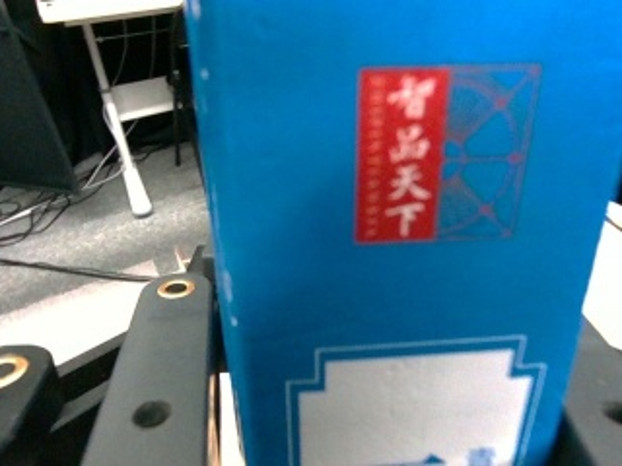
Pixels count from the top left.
- pixel (x=51, y=148) camera distance: 4.7 feet
- pixel (x=166, y=121) camera distance: 6.7 feet
- pixel (x=35, y=230) camera distance: 5.2 feet
- pixel (x=49, y=117) camera distance: 4.5 feet
- pixel (x=84, y=173) camera distance: 6.1 feet
- pixel (x=150, y=105) camera distance: 5.8 feet
